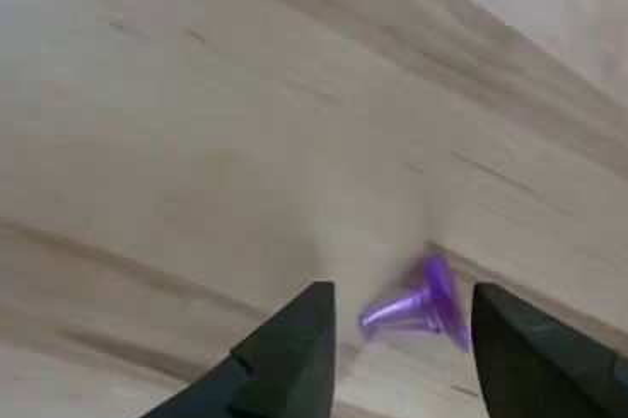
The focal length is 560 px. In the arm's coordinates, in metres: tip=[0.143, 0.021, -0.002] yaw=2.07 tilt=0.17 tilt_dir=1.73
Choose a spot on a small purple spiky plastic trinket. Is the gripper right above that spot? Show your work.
Small purple spiky plastic trinket: pixel (424, 309)
Where the gripper would land: (405, 285)
Gap right in the picture ~ 0.004 m
Gap up in the picture ~ -0.007 m
Picture right, in the arm's axes = (cos(yaw), sin(yaw)) = (cos(2.07), sin(2.07)) = (-0.479, 0.878)
Picture up, in the arm's axes = (-sin(yaw), cos(yaw)) = (-0.878, -0.479)
Move = gap right * picture right + gap up * picture up = 0.004 * (-0.479, 0.878) + (-0.007) * (-0.878, -0.479) = (0.004, 0.007) m
Target = tip + move = (0.143, 0.021) + (0.004, 0.007) = (0.147, 0.028) m
Distance to move = sqrt(0.004**2 + 0.007**2) = 0.008 m
Lined up (within 0.02 m)? 0.008 < 0.02, so yes
